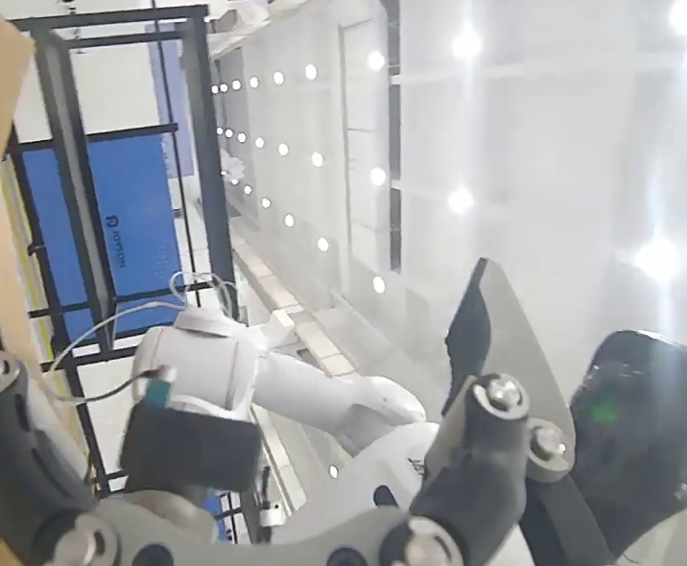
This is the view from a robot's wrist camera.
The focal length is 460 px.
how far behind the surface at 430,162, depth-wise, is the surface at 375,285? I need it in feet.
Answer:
Approximately 3.2 feet.
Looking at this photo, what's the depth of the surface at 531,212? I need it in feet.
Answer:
The camera is 16.1 feet from the surface at 531,212.
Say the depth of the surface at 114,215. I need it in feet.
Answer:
Looks like 9.6 feet.
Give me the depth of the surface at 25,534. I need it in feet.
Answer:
The depth is 0.2 feet.
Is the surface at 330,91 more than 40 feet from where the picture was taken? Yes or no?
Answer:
No
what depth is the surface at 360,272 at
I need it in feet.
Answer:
Somewhere near 21.6 feet.
